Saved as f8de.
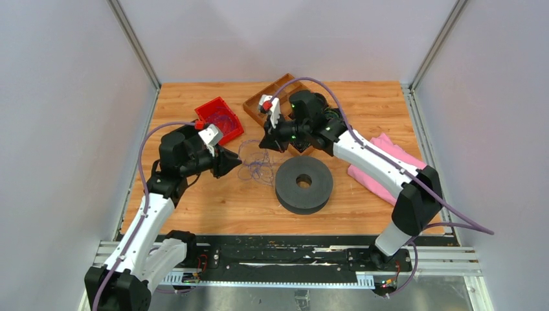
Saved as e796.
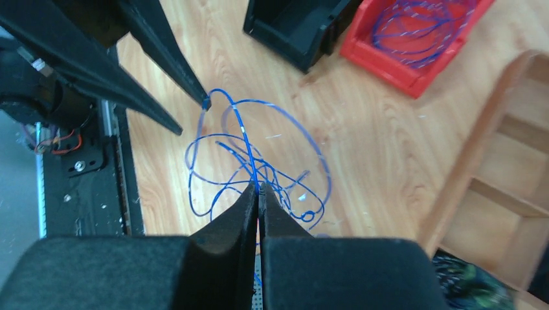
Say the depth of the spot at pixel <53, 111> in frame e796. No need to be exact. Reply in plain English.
About 37 centimetres.
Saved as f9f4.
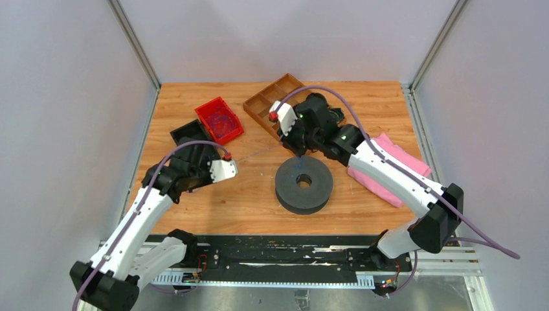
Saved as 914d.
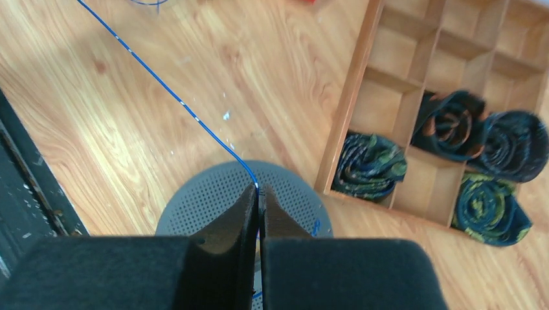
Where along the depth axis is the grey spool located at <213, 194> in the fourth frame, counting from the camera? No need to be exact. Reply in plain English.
Its depth is about 30 centimetres.
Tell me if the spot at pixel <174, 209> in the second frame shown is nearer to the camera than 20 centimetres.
no
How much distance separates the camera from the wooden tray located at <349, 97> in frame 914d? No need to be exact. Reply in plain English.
The camera is 35 centimetres from the wooden tray located at <349, 97> in frame 914d.
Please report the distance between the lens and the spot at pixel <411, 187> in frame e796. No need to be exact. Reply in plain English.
The depth is 35 centimetres.
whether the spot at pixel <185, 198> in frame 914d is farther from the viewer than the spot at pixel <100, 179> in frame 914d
no
